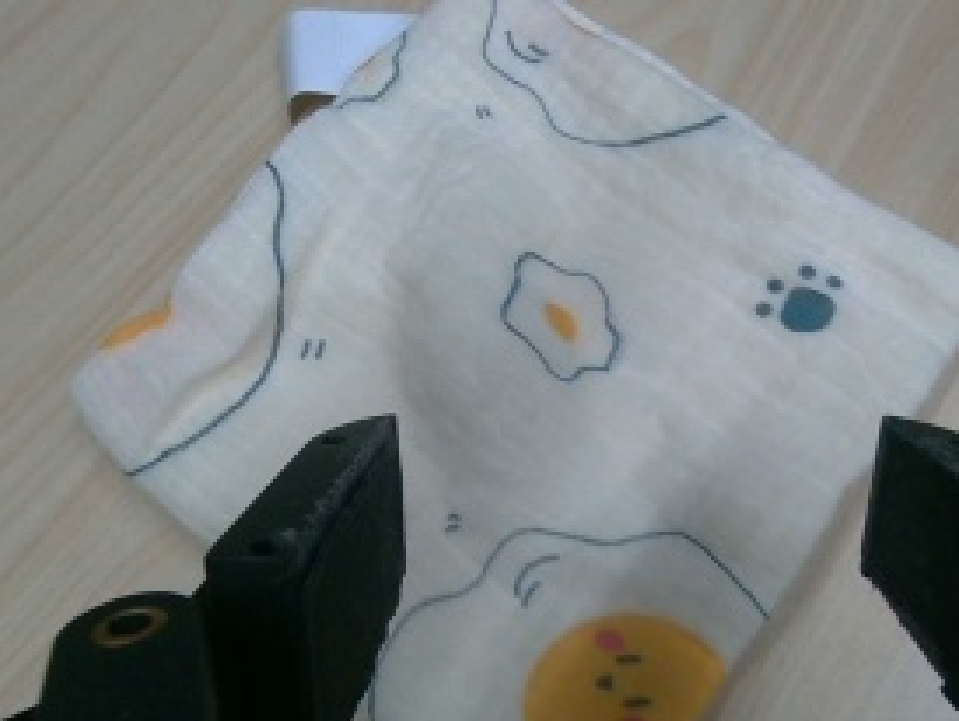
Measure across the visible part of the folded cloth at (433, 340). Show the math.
True size ≈ 13.9 cm
Edges: (236, 204), (789, 586)
Apparent size = √((789 − 236)² + (586 − 204)²) = 672 px
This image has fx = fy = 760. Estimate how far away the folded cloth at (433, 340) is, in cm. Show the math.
Distance = focal length × true size / apparent size = 760 × 13.9 / 672 = 15.7 cm
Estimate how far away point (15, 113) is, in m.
0.204
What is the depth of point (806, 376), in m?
0.154
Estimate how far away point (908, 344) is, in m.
0.154
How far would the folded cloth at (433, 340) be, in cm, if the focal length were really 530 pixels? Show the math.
Distance = focal length × true size / apparent size = 530 × 13.9 / 672 = 11.0 cm
